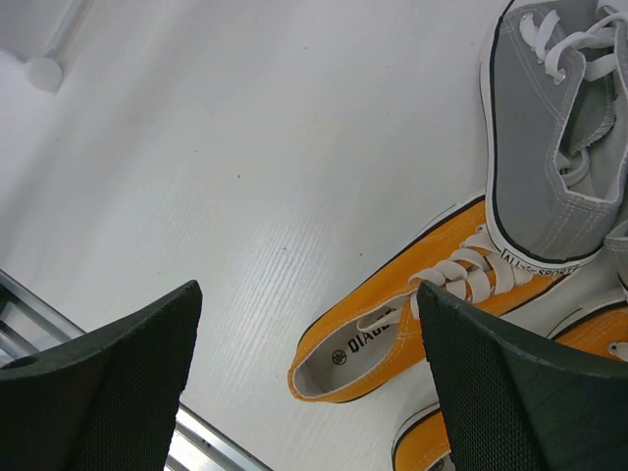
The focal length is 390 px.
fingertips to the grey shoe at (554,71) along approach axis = 13.8 centimetres
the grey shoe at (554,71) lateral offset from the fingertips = right 14.6 centimetres
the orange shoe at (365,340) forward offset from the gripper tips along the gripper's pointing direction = 4.9 centimetres
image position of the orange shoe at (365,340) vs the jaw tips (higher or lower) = lower
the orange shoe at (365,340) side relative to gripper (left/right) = right
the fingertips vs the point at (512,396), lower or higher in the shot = higher
